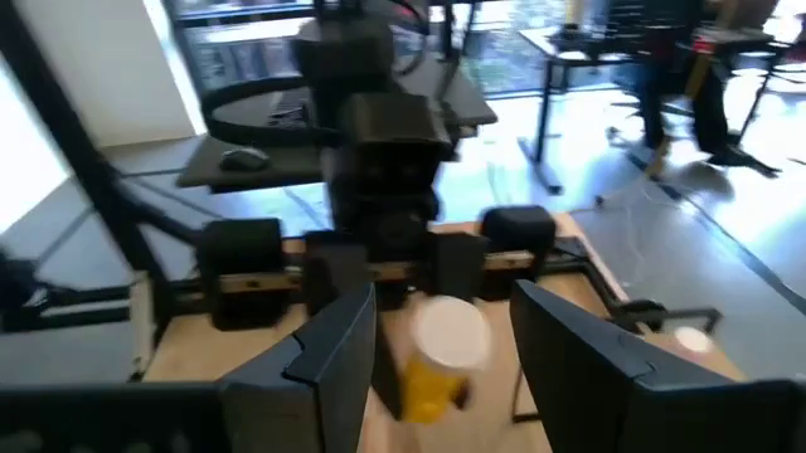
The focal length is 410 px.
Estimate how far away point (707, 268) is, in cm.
191.5
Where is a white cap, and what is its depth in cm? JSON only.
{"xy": [451, 335], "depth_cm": 13.7}
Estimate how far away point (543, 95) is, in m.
2.51
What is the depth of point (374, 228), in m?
0.20
